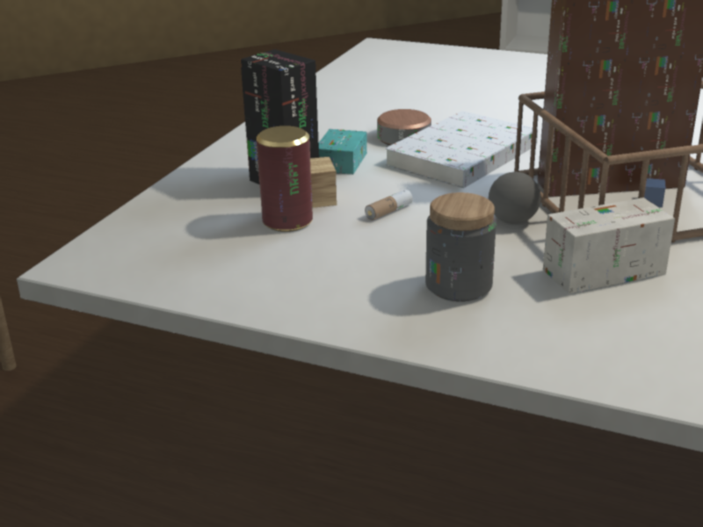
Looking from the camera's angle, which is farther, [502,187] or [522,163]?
[522,163]

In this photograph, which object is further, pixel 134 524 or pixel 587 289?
pixel 134 524

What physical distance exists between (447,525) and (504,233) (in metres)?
0.631

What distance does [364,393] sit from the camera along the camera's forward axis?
1.942 meters

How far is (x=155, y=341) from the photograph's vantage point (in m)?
2.129

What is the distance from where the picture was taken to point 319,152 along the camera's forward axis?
137.3cm

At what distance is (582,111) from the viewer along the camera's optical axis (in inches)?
48.80

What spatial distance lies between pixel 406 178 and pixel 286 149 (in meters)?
0.256

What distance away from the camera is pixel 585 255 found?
104.8cm

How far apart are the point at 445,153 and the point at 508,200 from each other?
210mm

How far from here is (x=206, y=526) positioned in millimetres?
1617

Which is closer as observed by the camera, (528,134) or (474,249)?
(474,249)

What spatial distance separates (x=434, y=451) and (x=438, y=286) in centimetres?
79.6

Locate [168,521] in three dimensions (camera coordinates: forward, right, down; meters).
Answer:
(1.630, -0.315, 0.443)

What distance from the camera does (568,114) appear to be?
1.239 metres

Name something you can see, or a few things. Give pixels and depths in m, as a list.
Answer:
- cube (655, 191): 1.251 m
- can (285, 178): 1.178 m
- box (344, 149): 1.365 m
- book (459, 148): 1.384 m

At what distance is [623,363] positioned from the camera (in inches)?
37.24

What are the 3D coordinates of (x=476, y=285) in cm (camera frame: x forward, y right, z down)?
(104.3, 13.8, 2.4)
